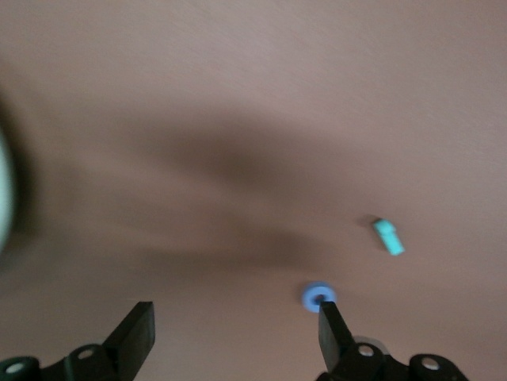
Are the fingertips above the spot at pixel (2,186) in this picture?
no
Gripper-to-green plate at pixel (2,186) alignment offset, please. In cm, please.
left 14.1, up 6.5
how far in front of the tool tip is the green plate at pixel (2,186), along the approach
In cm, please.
2.3
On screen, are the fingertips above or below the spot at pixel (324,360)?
above
